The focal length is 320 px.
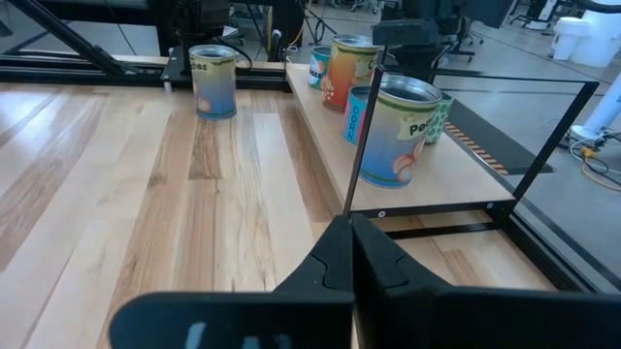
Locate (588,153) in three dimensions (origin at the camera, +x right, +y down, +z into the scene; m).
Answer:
(2.119, -0.183, 2.402)

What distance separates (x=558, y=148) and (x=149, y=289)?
119.14 inches

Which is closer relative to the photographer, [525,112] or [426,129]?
[426,129]

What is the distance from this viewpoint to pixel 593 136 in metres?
2.587

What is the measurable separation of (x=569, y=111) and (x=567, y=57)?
476.8 cm

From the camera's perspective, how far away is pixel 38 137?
0.414 m

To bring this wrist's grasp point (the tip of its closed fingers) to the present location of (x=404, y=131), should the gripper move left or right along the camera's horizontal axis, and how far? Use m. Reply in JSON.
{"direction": "right", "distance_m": 0.074}

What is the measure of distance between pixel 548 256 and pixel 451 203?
0.110 meters

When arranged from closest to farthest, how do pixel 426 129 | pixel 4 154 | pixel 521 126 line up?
1. pixel 426 129
2. pixel 4 154
3. pixel 521 126

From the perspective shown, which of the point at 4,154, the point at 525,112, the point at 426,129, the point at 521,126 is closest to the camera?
the point at 426,129

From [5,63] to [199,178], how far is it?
48.1cm

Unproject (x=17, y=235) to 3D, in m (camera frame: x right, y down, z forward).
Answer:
(-0.272, 0.053, 0.286)

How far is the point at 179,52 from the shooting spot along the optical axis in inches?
26.47

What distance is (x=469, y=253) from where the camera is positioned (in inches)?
13.04

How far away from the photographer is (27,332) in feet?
0.727

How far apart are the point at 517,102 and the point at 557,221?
6.210 feet

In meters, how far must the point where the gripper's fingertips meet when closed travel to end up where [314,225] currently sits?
0.235

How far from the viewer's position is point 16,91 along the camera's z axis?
509 mm

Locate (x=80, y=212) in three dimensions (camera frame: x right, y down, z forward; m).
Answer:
(-0.237, 0.036, 0.316)

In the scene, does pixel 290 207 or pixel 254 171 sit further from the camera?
pixel 254 171

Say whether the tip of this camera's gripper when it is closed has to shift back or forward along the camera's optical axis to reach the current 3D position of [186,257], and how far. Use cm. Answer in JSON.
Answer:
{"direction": "forward", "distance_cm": 18.0}

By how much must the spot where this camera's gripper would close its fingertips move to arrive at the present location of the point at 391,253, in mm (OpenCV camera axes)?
(8, 0, -34)

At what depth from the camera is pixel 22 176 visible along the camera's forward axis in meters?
0.349

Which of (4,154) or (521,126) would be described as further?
(521,126)

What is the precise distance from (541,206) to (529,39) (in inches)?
173.19

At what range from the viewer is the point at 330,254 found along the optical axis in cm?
7.4

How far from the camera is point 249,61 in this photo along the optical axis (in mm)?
682
